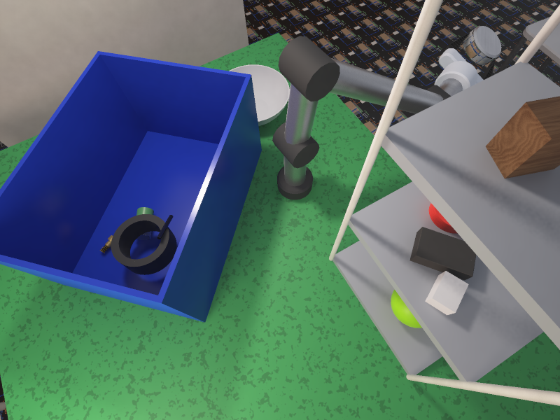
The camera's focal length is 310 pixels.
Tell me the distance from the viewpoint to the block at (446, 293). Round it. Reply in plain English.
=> Looks like 38 centimeters.
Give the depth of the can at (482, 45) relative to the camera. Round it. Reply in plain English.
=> About 71 centimeters.
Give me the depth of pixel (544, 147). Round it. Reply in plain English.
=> That's 22 centimeters.
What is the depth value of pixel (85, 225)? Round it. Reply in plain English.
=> Estimated at 64 centimeters.
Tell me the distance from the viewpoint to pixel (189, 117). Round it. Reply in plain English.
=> It's 69 centimeters away.
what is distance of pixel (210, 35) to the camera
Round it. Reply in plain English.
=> It's about 110 centimeters away.
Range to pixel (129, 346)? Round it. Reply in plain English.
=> 57 centimeters.
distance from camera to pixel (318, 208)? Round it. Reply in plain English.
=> The depth is 68 centimeters.
